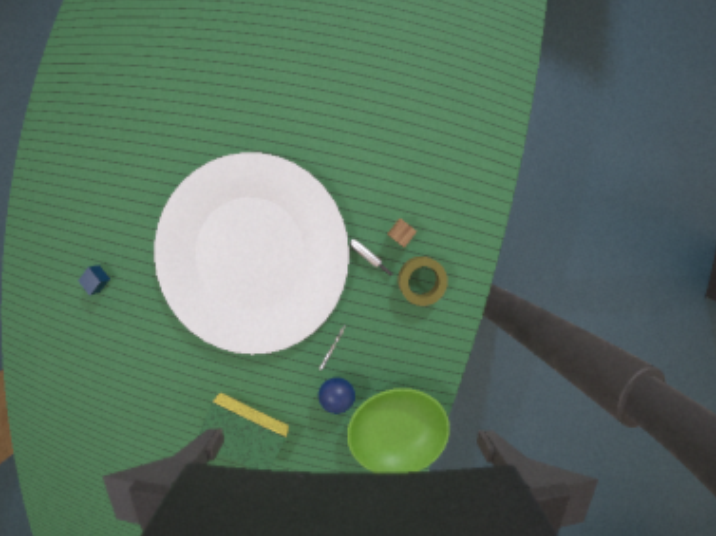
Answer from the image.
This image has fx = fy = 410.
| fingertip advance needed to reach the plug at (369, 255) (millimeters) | 270 |
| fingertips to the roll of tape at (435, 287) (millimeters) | 284 |
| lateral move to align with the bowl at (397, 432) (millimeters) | right: 54 |
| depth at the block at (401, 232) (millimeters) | 395 |
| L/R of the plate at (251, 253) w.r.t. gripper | left |
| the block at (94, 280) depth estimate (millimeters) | 398 |
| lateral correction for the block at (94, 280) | left |
